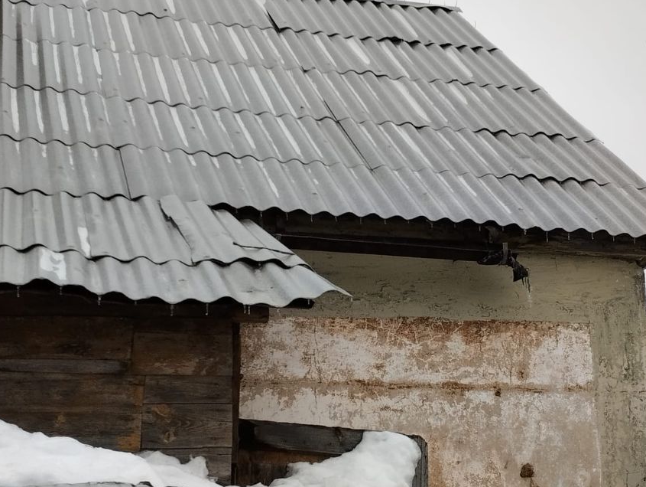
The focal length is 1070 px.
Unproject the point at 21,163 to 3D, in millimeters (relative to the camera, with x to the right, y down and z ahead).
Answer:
(-1631, -431, 5837)

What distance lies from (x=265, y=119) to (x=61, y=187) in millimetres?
1809

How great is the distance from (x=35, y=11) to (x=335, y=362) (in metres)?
3.78

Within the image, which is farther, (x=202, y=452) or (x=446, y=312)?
(x=446, y=312)

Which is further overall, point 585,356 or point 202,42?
point 202,42

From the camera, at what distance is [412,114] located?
762 centimetres

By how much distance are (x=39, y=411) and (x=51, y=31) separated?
373 cm

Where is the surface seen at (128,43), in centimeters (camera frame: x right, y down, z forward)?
(-142, -147, 792)

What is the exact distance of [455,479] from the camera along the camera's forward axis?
6395 millimetres

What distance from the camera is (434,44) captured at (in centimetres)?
916

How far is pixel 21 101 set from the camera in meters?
6.63

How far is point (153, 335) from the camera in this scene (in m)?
5.20

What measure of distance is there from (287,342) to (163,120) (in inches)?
64.0

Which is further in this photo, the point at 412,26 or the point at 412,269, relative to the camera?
the point at 412,26

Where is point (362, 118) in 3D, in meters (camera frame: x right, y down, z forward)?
(0.27, -0.86, 7.39)

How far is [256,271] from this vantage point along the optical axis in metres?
5.00

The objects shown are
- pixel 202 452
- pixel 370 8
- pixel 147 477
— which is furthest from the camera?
pixel 370 8

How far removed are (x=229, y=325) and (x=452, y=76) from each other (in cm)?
393

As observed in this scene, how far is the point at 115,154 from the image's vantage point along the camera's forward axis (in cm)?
617

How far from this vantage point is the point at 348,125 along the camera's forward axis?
7.22m

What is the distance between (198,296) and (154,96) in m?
2.82

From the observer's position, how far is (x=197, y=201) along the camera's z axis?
580 cm

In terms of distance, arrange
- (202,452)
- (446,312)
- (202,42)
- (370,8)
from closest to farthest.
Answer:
(202,452)
(446,312)
(202,42)
(370,8)
